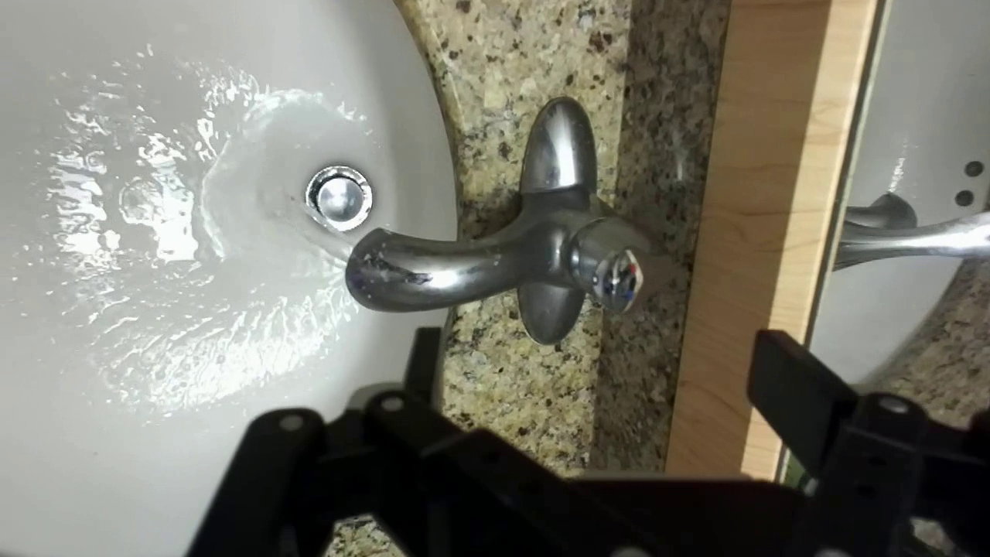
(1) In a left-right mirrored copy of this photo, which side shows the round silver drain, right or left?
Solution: Right.
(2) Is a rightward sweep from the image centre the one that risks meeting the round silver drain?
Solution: No.
